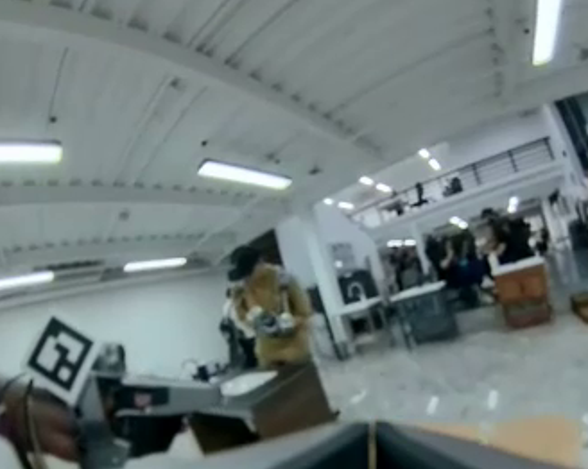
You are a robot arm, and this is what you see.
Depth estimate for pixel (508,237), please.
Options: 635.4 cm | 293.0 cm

293.0 cm

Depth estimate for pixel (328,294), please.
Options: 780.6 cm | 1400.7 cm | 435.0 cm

435.0 cm

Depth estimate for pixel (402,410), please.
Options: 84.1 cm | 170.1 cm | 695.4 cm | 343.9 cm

170.1 cm

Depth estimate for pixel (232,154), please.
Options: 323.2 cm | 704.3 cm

323.2 cm

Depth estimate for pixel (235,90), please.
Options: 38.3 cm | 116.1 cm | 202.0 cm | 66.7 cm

202.0 cm

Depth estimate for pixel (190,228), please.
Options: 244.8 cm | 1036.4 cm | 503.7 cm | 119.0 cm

503.7 cm

